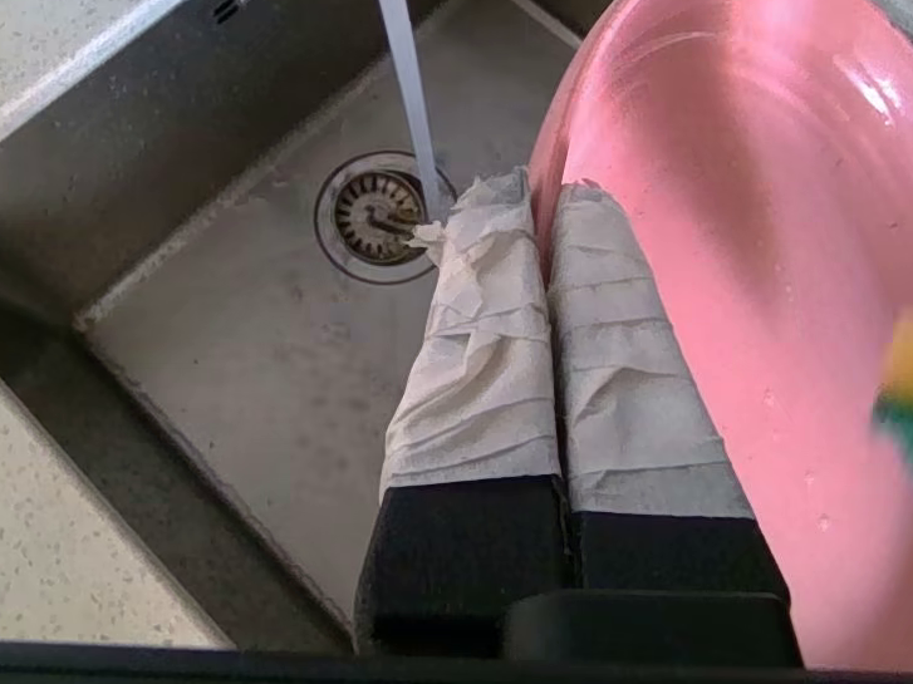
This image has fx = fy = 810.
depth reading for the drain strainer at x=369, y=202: 62.3 centimeters
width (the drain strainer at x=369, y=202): 8.5 centimeters
